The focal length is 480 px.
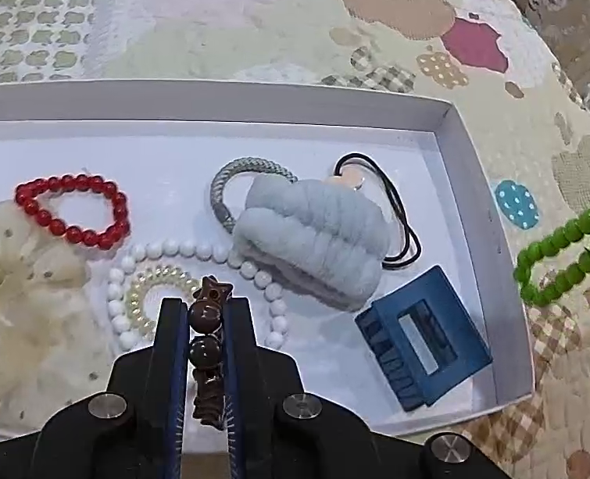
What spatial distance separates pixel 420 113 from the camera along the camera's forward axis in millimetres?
331

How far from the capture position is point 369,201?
0.248m

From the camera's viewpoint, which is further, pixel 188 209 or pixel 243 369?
pixel 188 209

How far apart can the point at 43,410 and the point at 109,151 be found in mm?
168

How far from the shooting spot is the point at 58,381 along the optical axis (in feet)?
0.641

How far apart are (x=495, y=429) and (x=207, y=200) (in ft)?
0.742

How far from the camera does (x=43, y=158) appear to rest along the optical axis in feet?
0.896

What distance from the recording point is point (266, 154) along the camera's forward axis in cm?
30.8

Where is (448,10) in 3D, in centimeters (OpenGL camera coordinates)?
(16.8, 22.8, -44.1)

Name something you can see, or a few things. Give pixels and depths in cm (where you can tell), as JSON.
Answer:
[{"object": "grey scrunchie", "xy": [309, 242], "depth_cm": 23.7}, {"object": "white pearl bracelet", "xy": [169, 252]}, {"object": "brown bead bracelet", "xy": [207, 352]}, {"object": "red bead bracelet", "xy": [75, 209]}, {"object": "white tray", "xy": [207, 102], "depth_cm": 29.8}, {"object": "blue hair clip", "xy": [422, 336], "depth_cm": 25.5}]

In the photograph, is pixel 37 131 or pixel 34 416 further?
pixel 37 131

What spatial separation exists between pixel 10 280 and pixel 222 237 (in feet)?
0.396

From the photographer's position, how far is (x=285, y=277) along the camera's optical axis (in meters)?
0.271

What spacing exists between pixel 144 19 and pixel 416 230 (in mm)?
268

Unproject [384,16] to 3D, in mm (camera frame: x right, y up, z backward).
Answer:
(91, 205, -411)

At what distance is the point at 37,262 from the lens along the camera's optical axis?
0.710 feet

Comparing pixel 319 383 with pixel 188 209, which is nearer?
pixel 319 383

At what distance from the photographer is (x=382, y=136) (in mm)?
336
